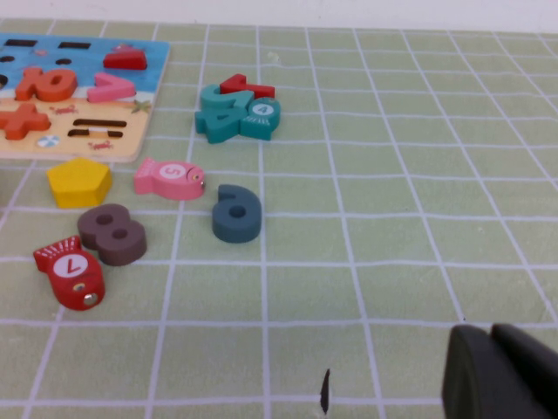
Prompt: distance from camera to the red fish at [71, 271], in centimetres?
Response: Approximately 30.2 cm.

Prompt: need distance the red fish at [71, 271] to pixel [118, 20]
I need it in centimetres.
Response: Straight line: 39.7 cm.

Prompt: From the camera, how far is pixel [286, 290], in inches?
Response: 13.1 in from the camera.

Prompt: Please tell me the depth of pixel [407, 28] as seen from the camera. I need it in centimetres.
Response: 65.6 cm or so.

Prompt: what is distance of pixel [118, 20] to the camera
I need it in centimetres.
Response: Pixel [118, 20] sits about 60.2 cm away.

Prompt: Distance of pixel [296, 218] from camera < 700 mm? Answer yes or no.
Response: yes

